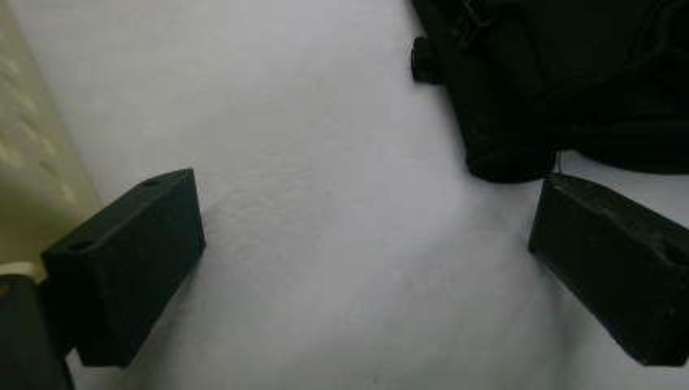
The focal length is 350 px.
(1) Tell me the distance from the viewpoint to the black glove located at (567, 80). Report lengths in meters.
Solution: about 0.080 m
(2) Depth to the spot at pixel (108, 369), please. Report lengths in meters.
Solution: about 0.080 m
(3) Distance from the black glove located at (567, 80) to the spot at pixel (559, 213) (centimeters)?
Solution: about 3.1 cm
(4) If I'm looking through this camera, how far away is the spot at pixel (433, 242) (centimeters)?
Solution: about 10.0 cm
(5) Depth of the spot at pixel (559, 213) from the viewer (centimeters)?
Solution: about 7.7 cm
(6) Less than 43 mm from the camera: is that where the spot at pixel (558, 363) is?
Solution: no
